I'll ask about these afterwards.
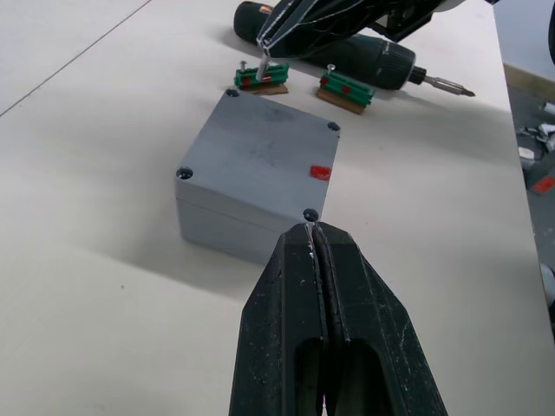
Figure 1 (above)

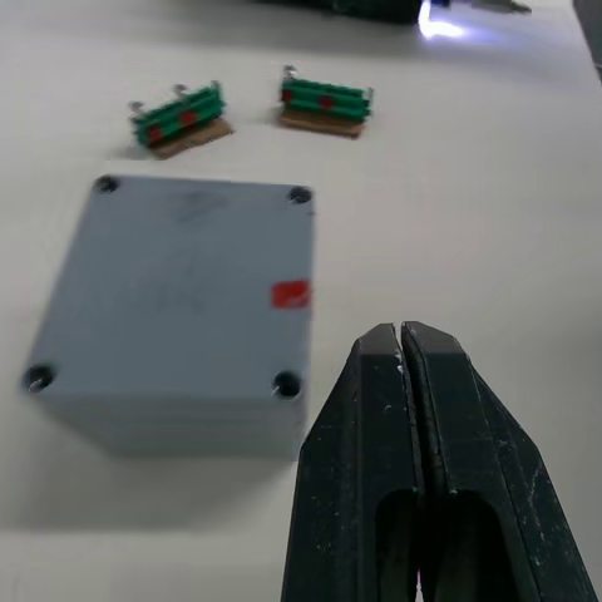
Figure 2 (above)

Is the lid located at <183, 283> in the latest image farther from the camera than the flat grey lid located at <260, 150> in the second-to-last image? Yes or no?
no
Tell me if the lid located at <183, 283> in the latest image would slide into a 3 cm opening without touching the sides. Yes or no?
no
